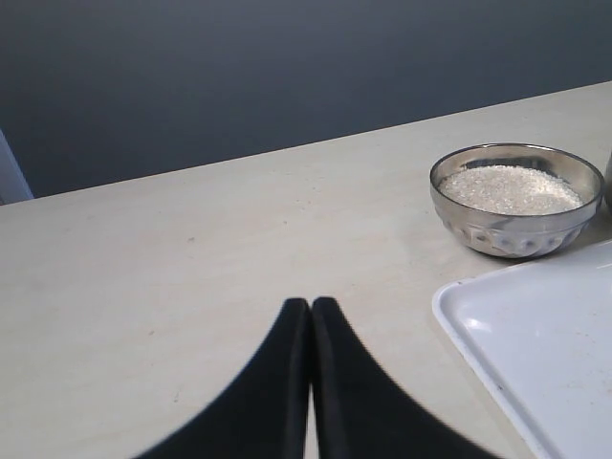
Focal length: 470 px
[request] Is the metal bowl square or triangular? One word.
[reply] Round
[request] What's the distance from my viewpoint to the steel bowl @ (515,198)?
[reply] 18.1 in.
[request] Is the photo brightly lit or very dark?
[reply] The scene is fairly evenly and brightly lit.
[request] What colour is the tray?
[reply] The tray is white.
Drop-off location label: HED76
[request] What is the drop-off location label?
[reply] It is HED76.
